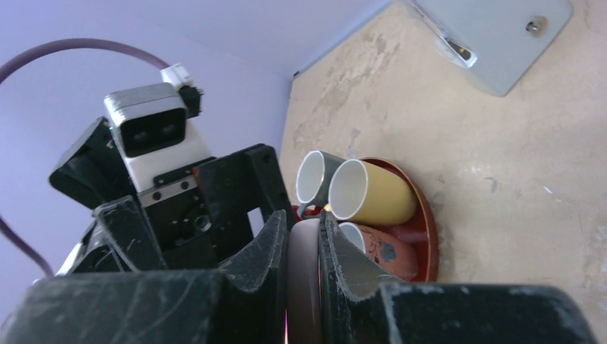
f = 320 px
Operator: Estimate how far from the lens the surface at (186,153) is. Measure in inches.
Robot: Looking through the camera, the surface at (186,153) is about 9.2 inches away.
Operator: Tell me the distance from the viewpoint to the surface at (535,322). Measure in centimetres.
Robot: Along the camera's viewing axis, the surface at (535,322) is 3.6 centimetres out.
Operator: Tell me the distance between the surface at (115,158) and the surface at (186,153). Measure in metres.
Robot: A straight line from the surface at (115,158) to the surface at (186,153) would be 0.073 metres long.
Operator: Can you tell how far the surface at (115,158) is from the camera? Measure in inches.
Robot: The surface at (115,158) sits 10.3 inches from the camera.
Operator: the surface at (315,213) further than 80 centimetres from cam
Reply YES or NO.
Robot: NO
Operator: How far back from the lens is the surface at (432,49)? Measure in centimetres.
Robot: The distance from the camera to the surface at (432,49) is 48.7 centimetres.
